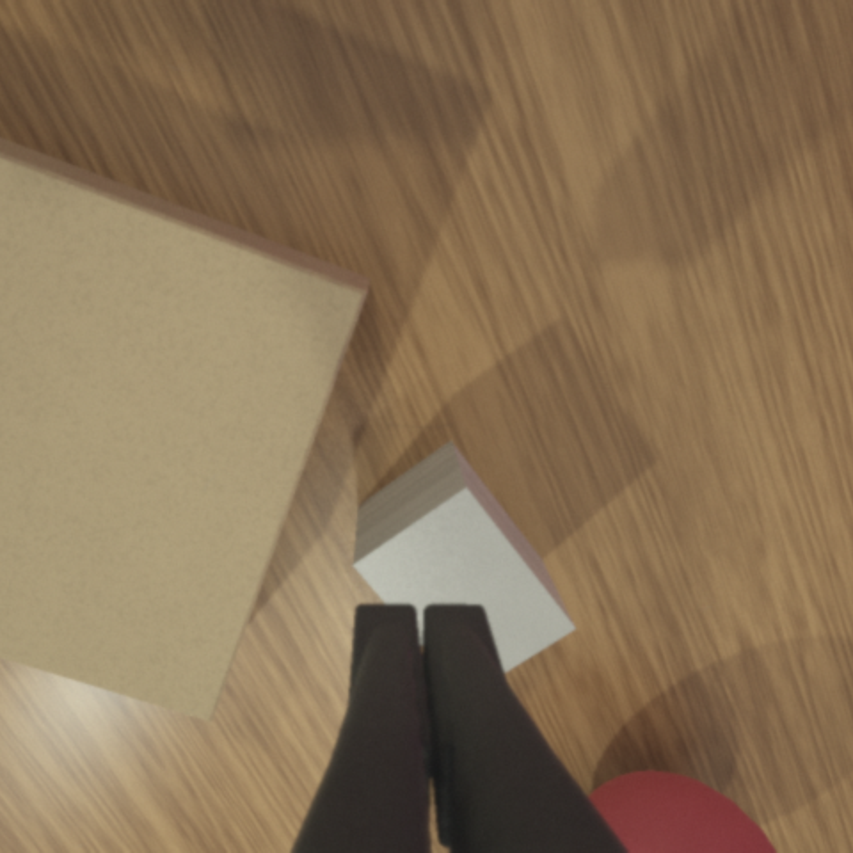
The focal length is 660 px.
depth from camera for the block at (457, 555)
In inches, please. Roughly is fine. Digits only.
5

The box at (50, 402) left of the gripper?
yes

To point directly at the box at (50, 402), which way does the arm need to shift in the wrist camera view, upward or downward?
up

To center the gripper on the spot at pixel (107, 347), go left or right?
left

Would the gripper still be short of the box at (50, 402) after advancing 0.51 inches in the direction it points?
yes

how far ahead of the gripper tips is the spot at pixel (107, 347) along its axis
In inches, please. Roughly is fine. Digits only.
1

